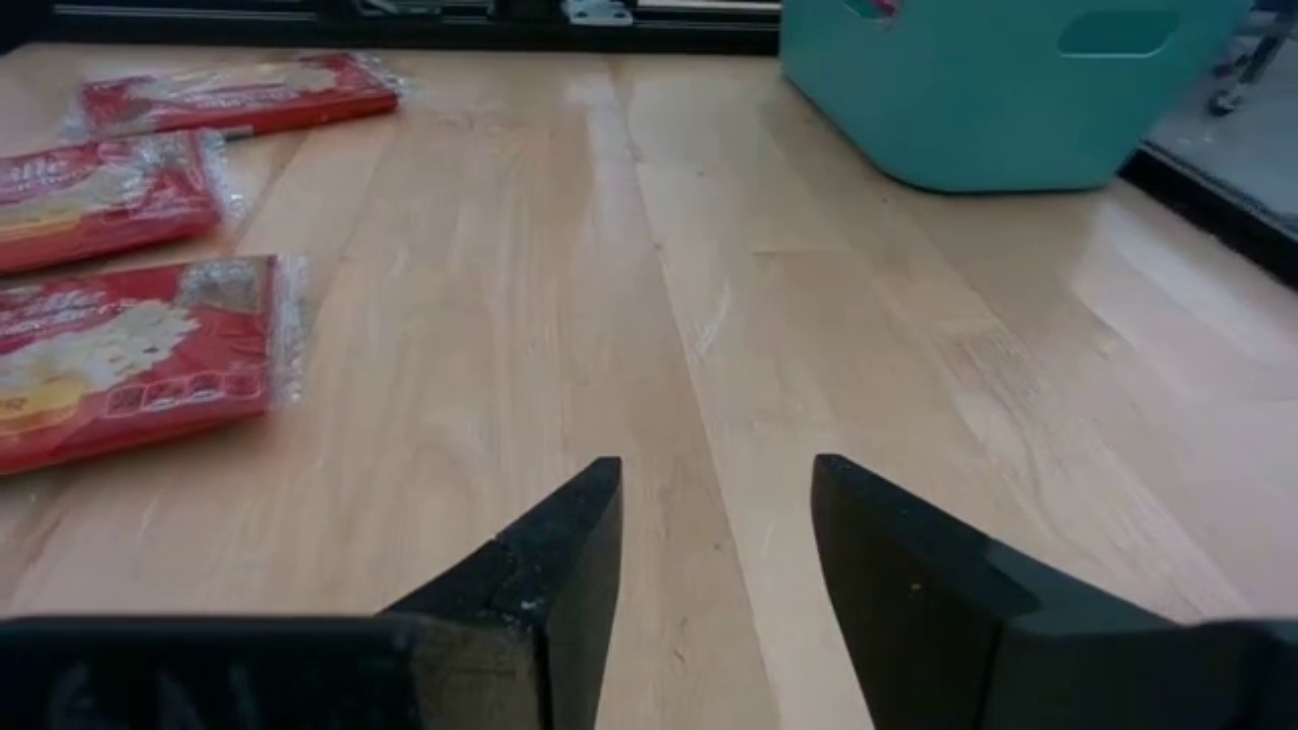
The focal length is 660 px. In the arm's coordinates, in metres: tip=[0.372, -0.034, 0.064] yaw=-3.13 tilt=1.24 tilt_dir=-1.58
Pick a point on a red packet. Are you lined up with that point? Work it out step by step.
Red packet: at (313, 90)
Going straight down, the gripper lands at: (684, 686)
Gap right in the picture ≈ -0.217 m
Gap up in the picture ≈ 0.345 m
Picture right, in the arm's axes = (cos(yaw), sin(yaw)) = (cos(-3.13), sin(-3.13)) = (-1.000, -0.012)
Picture up, in the arm's axes = (-sin(yaw), cos(yaw)) = (0.012, -1.000)
Move = gap right × picture right + gap up × picture up = -0.217 × (-1.000, -0.012) + 0.345 × (0.012, -1.000) = (0.221, -0.342) m
Target = tip + move = (0.372, -0.034) + (0.221, -0.342) = (0.593, -0.376) m
Distance to move = √(0.221² + (-0.342)²) = 0.407 m
Lined up (within 0.02 m)? 0.407 ≥ 0.02, so no
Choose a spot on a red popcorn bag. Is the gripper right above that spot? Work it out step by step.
Red popcorn bag: at (151, 353)
Going straight down, the gripper lands at: (684, 686)
Gap right in the picture ≈ -0.170 m
Gap up in the picture ≈ 0.091 m
Picture right, in the arm's axes = (cos(yaw), sin(yaw)) = (cos(-3.13), sin(-3.13)) = (-1.000, -0.012)
Picture up, in the arm's axes = (-sin(yaw), cos(yaw)) = (0.012, -1.000)
Move = gap right × picture right + gap up × picture up = -0.170 × (-1.000, -0.012) + 0.091 × (0.012, -1.000) = (0.171, -0.089) m
Target = tip + move = (0.372, -0.034) + (0.171, -0.089) = (0.543, -0.123) m
Distance to move = √(0.171² + (-0.089)²) = 0.193 m
Lined up (within 0.02 m)? 0.193 ≥ 0.02, so no
